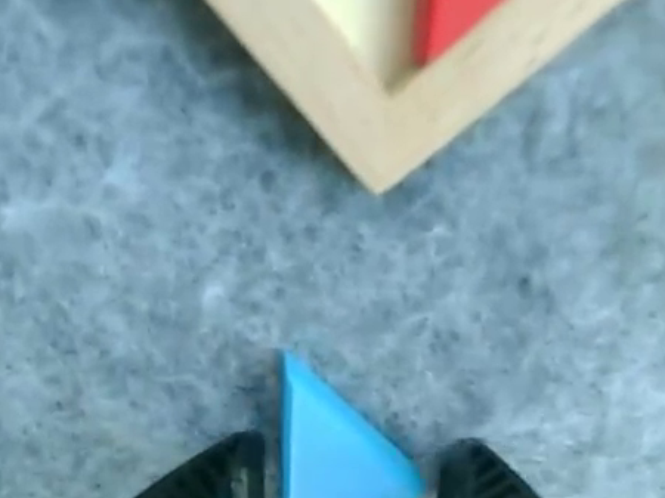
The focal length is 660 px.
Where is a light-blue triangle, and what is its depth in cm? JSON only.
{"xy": [350, 481], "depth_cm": 10.8}
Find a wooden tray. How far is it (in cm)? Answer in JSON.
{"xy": [327, 33], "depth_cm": 8.2}
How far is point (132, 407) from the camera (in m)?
0.11
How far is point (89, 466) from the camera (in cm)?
12.0
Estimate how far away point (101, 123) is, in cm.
9.5
